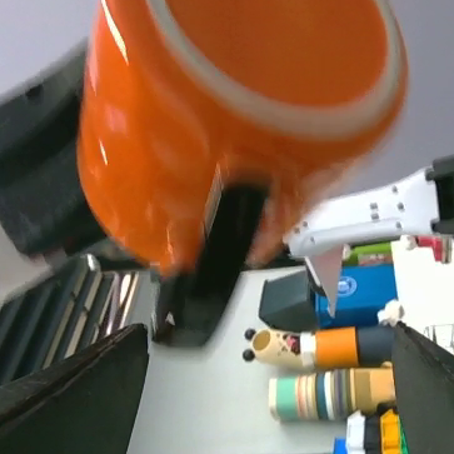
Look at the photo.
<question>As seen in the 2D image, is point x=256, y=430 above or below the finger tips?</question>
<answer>Below.</answer>
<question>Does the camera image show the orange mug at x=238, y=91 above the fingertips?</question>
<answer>Yes.</answer>
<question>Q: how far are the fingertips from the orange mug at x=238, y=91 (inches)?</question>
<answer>Approximately 2.8 inches.</answer>
